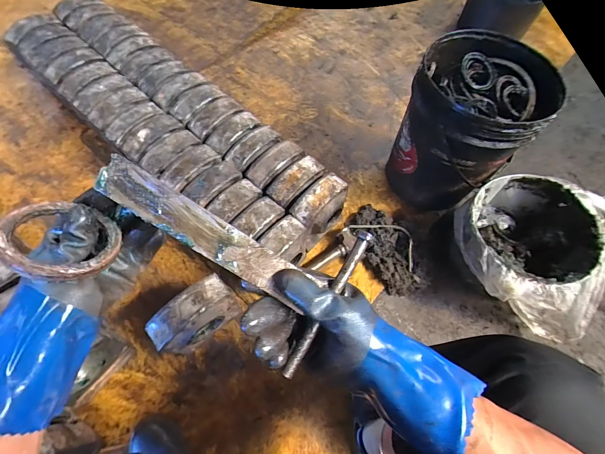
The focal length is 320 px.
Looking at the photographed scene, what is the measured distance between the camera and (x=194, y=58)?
1.275 metres

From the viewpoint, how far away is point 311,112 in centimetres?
118.5

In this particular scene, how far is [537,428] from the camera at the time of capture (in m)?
0.290

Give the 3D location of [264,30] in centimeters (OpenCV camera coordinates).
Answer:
(-16.3, -84.6, 136.2)

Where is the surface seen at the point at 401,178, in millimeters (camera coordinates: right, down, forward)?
(312, -153, 995)

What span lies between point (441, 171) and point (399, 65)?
0.745 m

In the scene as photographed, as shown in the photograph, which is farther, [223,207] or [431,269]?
[431,269]

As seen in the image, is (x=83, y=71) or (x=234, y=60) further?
(x=234, y=60)

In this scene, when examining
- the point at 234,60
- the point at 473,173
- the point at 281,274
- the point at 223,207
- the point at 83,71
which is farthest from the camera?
the point at 234,60

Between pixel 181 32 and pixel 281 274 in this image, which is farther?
pixel 181 32

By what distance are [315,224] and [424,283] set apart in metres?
0.372

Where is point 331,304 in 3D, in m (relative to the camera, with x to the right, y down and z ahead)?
(0.026, 0.068, 0.280)

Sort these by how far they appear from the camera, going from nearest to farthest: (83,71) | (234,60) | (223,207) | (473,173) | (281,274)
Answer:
(281,274) → (223,207) → (473,173) → (83,71) → (234,60)

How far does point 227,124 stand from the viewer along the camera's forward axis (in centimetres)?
87.5

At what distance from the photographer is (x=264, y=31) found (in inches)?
53.44

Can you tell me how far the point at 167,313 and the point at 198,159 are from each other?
38.7 cm

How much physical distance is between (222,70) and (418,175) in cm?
87.4

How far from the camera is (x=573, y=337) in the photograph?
101.8 cm

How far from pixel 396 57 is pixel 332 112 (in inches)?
18.04

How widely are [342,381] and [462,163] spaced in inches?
27.20

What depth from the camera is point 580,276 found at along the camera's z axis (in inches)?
39.01

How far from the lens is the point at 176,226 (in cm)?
29.0

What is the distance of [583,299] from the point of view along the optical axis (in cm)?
101.6
